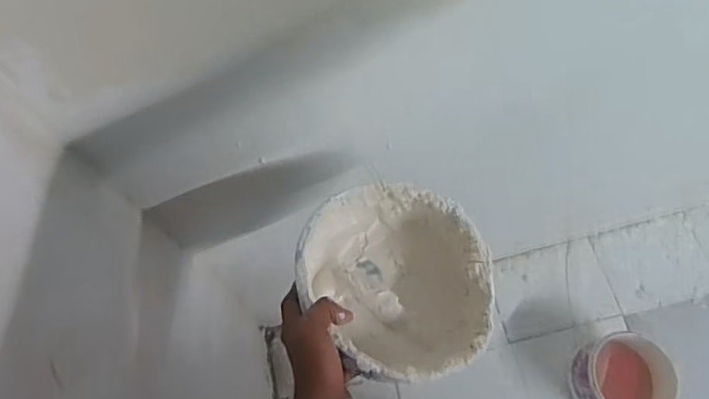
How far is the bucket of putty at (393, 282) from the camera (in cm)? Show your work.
Edge pixels: (293, 282), (494, 282)
Actual size ≈ 19.7 cm
Apparent size = 494 - 293 = 201 px
Focal length ≈ 570 px
Depth = focal length · actual size / apparent size = 570 · 19.7 / 201 = 55.9 cm
